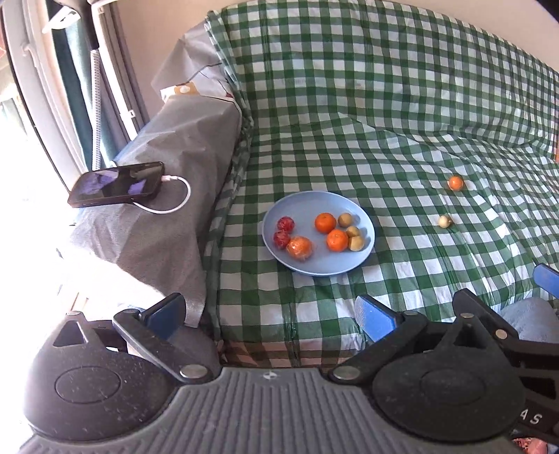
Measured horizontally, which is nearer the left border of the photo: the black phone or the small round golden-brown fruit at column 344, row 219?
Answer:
The black phone.
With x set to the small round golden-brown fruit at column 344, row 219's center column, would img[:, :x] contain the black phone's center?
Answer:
Yes.
